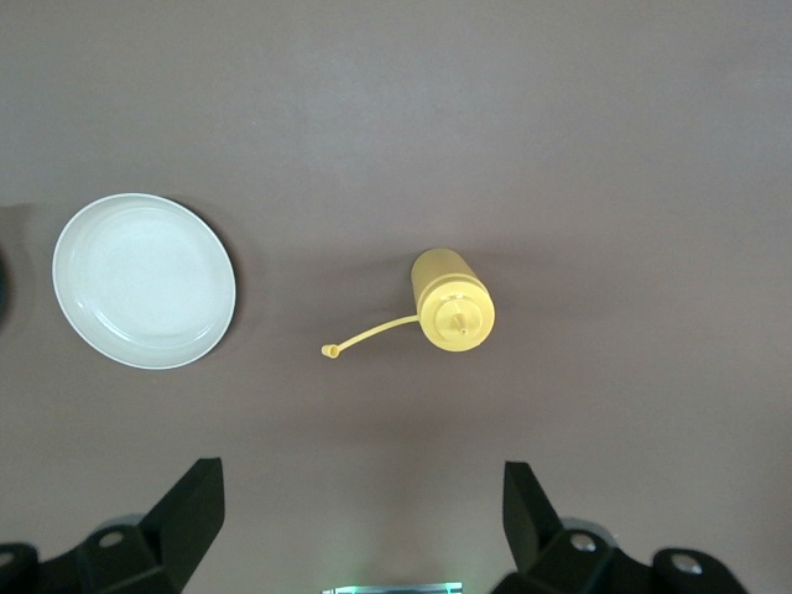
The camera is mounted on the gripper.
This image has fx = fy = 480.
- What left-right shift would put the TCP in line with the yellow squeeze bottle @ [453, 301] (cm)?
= right by 5.6
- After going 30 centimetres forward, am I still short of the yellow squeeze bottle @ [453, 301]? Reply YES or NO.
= NO
